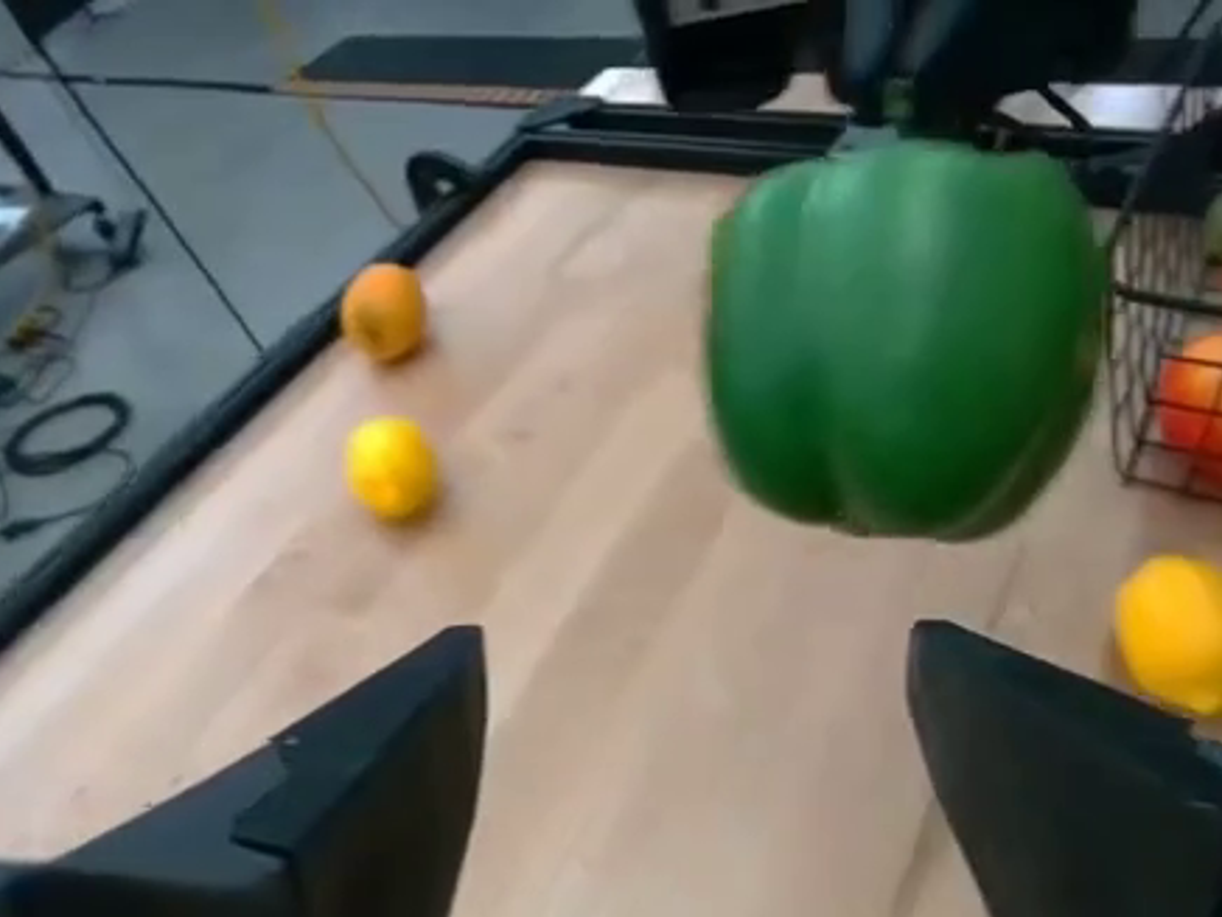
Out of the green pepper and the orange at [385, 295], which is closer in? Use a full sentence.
Of the green pepper and the orange at [385, 295], nearest the camera position is the green pepper.
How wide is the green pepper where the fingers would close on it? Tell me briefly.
In reality, the green pepper is 0.072 m wide.
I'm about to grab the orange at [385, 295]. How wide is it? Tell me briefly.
In reality, the orange at [385, 295] is 0.056 m wide.
